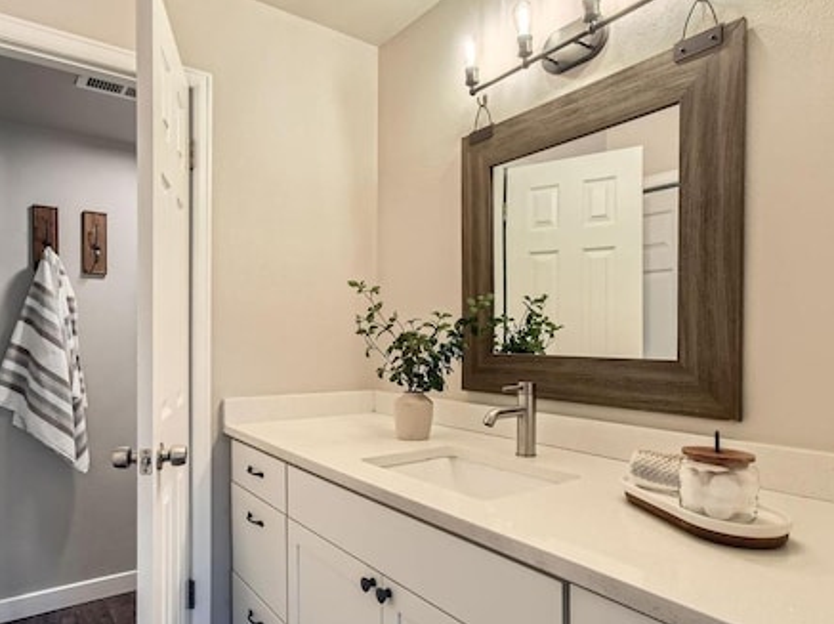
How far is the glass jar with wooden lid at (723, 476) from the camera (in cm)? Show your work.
Edges: (718, 431), (718, 519)
Real size ≈ 12.7 cm
Size in the image = 519 - 431 = 88 px
Focal length ≈ 520 px
Depth = focal length * real size / size in the image = 520 * 12.7 / 88 = 75.0 cm
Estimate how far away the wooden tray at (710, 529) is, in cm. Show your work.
Edges: (625, 499), (790, 530)
Real size ≈ 23.5 cm
Size in the image = sqrt((790 - 625)^2 + (530 - 499)^2) = 168 px
Depth = focal length * real size / size in the image = 520 * 23.5 / 168 = 72.7 cm
